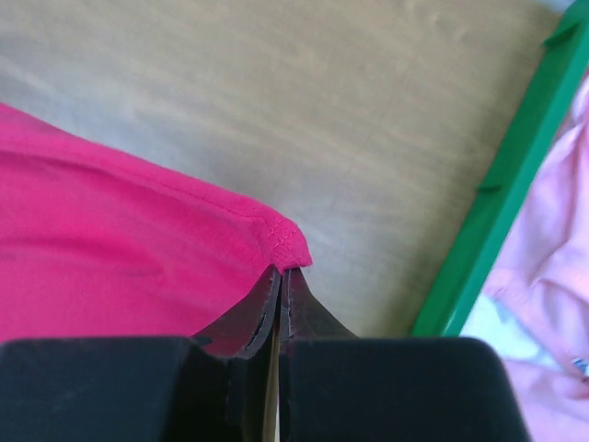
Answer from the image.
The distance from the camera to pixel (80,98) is 24.9 centimetres.
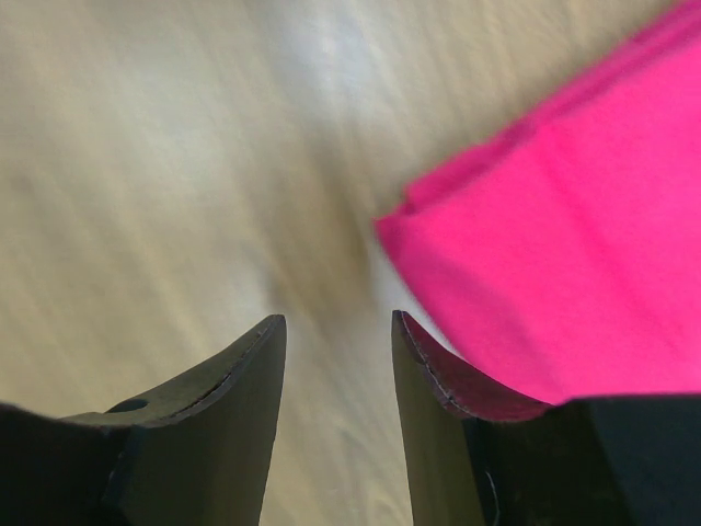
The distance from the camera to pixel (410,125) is 16.7 centimetres.
